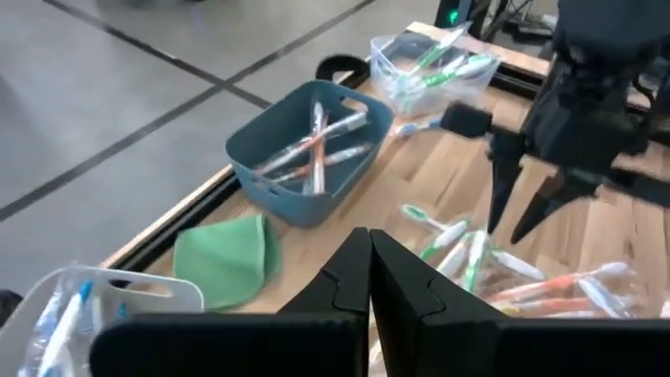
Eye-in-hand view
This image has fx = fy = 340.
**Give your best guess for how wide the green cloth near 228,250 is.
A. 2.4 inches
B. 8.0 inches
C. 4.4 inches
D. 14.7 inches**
C

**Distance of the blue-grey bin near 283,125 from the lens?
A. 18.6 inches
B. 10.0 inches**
A

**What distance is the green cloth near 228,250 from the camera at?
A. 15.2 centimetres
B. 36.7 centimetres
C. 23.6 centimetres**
B

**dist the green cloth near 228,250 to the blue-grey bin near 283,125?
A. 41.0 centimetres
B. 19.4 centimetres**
B

